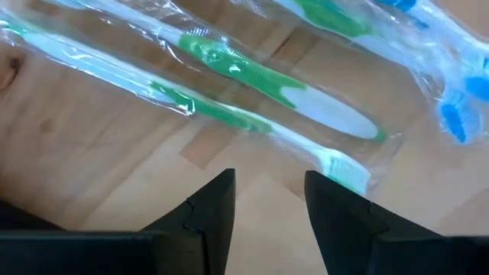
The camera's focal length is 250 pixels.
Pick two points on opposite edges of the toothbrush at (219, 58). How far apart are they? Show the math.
Actual size ≈ 1.3 cm
Endpoints: (214, 70), (226, 44)
Apparent size = √((226 − 214)² + (70 − 44)²) = 29 px
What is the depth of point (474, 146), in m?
0.16
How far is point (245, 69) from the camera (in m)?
0.12
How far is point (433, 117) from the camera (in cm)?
14.6
